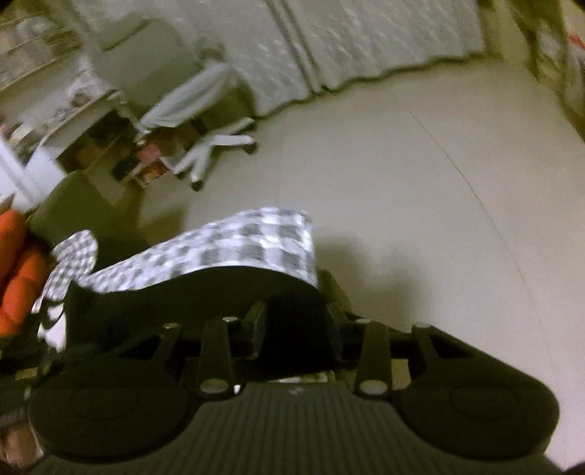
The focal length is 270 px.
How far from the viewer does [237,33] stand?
1110 millimetres

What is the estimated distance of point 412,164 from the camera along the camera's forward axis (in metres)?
0.746

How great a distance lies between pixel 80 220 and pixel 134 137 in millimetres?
1222

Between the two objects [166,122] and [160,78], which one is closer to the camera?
[166,122]

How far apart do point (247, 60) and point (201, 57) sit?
26.0cm

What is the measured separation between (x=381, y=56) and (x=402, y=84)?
0.239 metres

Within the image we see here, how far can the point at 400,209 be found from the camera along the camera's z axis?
665 millimetres

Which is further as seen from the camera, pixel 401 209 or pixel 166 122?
pixel 166 122

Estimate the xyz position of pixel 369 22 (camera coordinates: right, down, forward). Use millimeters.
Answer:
(388, -1140, 1025)

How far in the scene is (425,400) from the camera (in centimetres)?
5.2

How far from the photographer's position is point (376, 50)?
3.754 feet

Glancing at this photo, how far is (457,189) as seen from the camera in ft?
2.038

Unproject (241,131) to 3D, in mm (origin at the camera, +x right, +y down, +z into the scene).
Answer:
(-285, -610, 1382)

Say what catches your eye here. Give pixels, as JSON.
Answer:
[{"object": "shelves", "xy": [40, 48]}]

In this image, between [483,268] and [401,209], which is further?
[401,209]

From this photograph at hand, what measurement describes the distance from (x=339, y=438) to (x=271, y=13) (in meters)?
1.570

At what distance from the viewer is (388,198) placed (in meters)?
0.707

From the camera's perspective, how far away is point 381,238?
2.093ft
